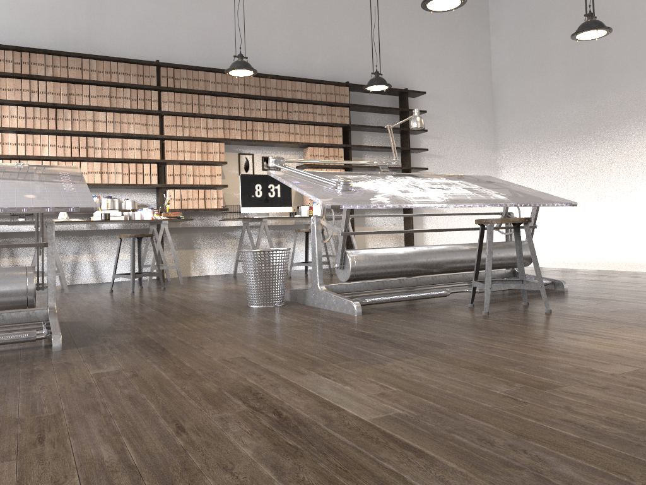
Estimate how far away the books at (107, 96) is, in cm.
604.3
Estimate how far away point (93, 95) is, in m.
5.950
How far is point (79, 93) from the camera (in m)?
5.885
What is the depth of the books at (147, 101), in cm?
625.1
